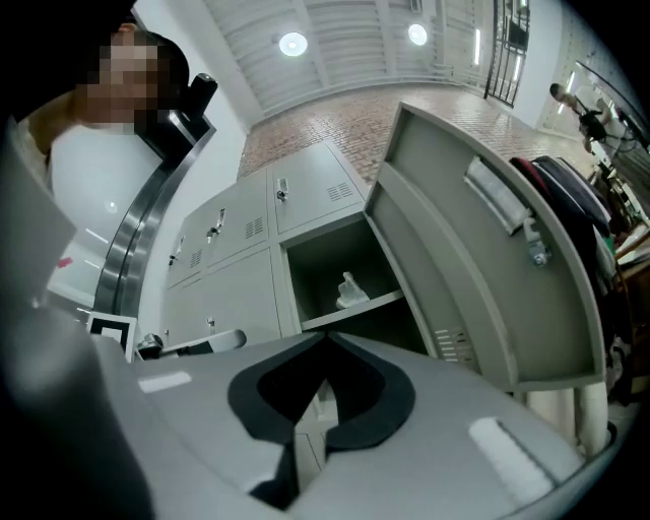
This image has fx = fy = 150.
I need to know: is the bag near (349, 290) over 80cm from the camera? No
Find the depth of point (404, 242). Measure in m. 0.266m
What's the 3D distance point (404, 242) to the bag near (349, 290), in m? 0.174m
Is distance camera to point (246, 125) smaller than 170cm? No
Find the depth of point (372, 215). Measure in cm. 35.5cm
